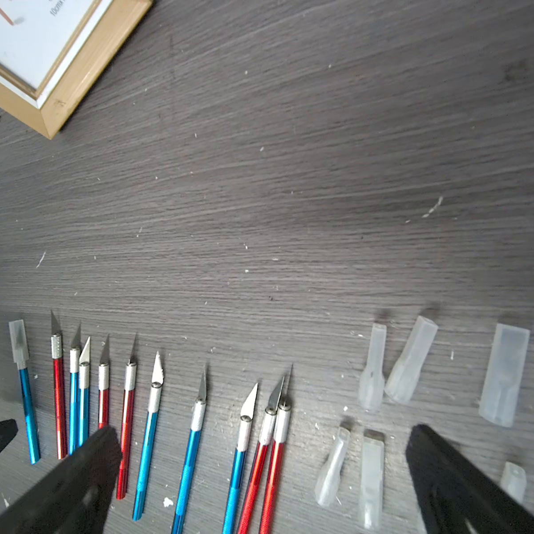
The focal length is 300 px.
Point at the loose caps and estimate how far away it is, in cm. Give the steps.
Position in the image: (503, 374)
Endpoints: (494, 423), (513, 326)
Span in the image = sqrt((513 - 494)^2 + (423 - 326)^2) = 99 px
Actual span ≈ 4.1 cm
Distance = focal length * actual span / span in the image = 300 * 4.1 / 99 = 12.4 cm
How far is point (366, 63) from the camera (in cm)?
15.7
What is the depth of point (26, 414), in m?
0.311
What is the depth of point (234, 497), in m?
0.204
